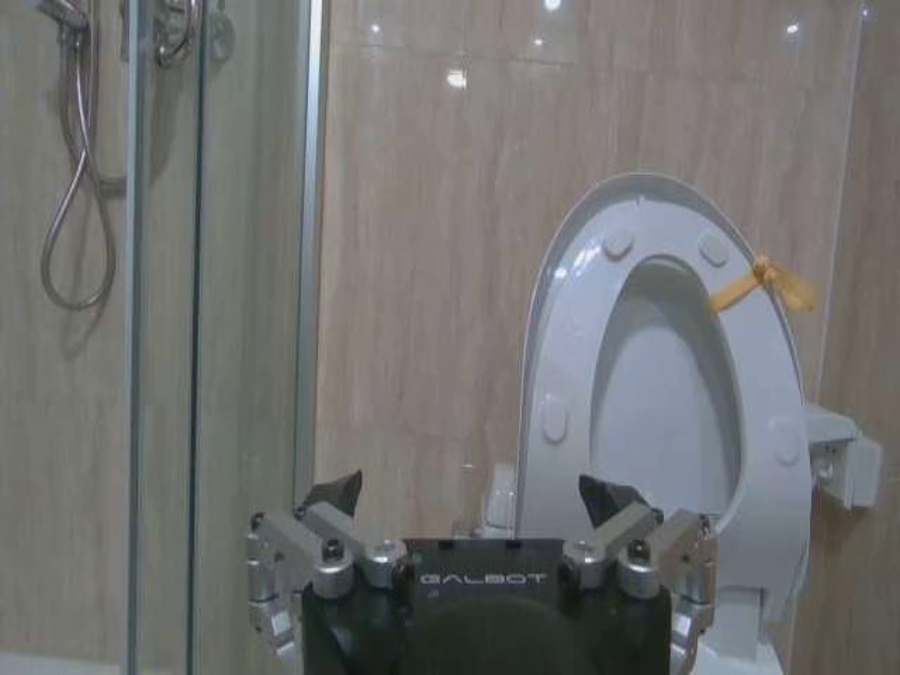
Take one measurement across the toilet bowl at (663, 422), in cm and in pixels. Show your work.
Real size ≈ 37.4 cm
Edges: (522, 414), (807, 431)
Size in pixels = √((807 - 522)² + (431 - 414)²) = 286 px
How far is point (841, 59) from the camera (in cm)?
92.4
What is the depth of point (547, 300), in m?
0.648
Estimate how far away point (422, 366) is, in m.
0.998
